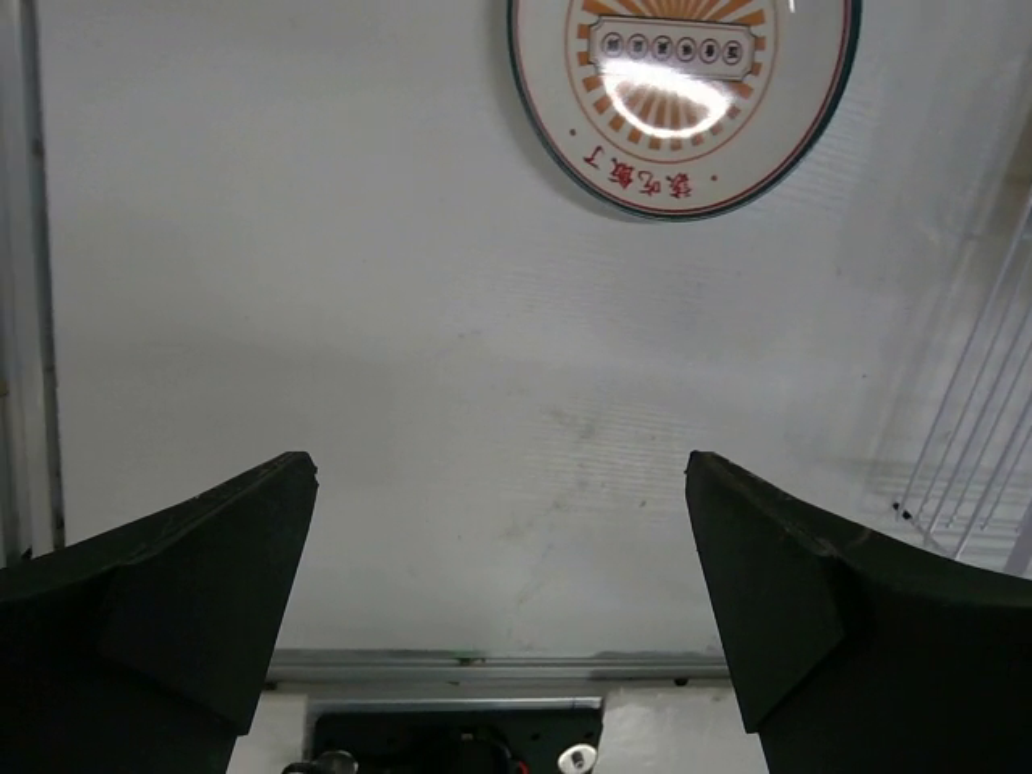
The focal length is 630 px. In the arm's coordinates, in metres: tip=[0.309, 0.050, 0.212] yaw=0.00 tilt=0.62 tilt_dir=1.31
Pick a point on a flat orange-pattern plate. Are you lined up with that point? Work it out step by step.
Flat orange-pattern plate: pixel (681, 97)
Going straight down, the gripper lands at: (441, 320)
Error right in the image ~ 0.124 m
Error up in the image ~ 0.111 m
Image right, in the arm's axes = (cos(yaw), sin(yaw)) = (cos(0.00), sin(0.00)) = (1.000, 0.000)
Image up, in the arm's axes = (-sin(yaw), cos(yaw)) = (0.000, 1.000)
Move = error right * image right + error up * image up = 0.124 * (1.000, 0.000) + 0.111 * (0.000, 1.000) = (0.124, 0.111) m
Goal = tip + move = (0.309, 0.050) + (0.124, 0.111) = (0.433, 0.161) m
Distance to move = sqrt(0.124**2 + 0.111**2) = 0.166 m
Lined up (within 0.02 m)? 0.166 >= 0.02, so no
